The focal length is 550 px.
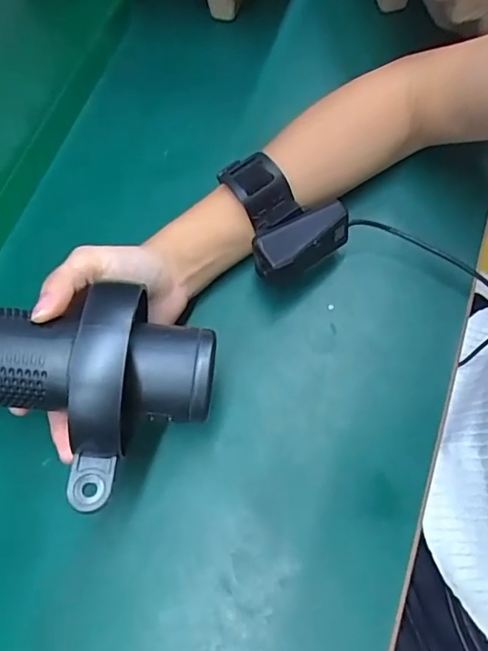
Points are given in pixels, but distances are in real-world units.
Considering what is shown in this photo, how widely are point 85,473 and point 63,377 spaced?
51 mm

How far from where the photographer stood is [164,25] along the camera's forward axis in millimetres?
478

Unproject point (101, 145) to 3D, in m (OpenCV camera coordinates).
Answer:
(-0.119, -0.150, 0.452)

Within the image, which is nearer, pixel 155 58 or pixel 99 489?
pixel 99 489

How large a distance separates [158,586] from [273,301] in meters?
0.200

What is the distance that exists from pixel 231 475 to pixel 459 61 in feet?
1.020

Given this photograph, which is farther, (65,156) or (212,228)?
(65,156)

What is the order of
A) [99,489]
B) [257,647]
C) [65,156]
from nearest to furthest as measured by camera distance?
1. [99,489]
2. [257,647]
3. [65,156]

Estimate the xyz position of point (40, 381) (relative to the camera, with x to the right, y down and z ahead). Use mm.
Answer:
(-107, 29, 290)

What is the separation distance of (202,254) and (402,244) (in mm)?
145

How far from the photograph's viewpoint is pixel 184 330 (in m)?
0.313

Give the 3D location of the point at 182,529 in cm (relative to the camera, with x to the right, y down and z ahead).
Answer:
(-3.9, 12.7, 35.0)

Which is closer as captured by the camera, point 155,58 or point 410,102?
point 410,102

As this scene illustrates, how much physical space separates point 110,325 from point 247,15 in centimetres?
35.0

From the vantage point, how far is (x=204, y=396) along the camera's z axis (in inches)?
12.04

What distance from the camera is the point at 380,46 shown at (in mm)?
487

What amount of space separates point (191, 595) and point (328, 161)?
30.0cm

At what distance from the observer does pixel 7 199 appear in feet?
1.530

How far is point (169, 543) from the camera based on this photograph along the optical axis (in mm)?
348

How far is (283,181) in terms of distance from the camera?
364 millimetres

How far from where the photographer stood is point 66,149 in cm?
45.0

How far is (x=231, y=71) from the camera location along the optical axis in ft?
1.525

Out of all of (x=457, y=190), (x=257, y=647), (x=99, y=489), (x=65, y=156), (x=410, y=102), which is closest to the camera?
(x=99, y=489)
